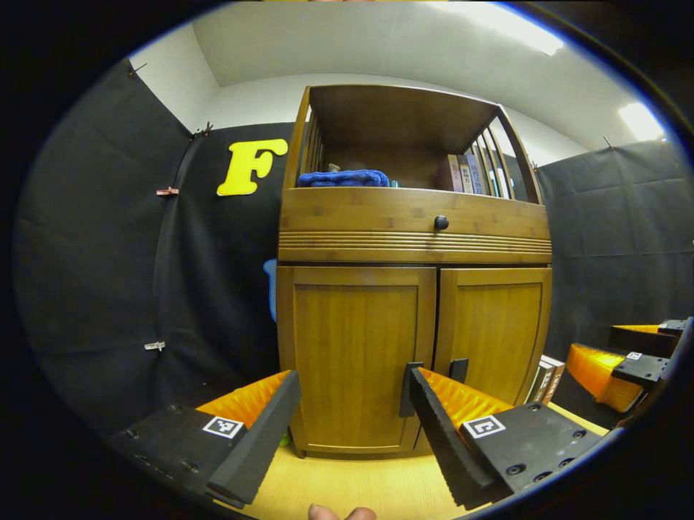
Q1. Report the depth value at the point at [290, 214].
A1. around 40 cm

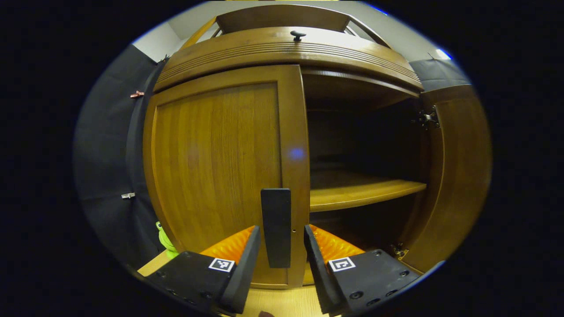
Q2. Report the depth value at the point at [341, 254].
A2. around 7 cm

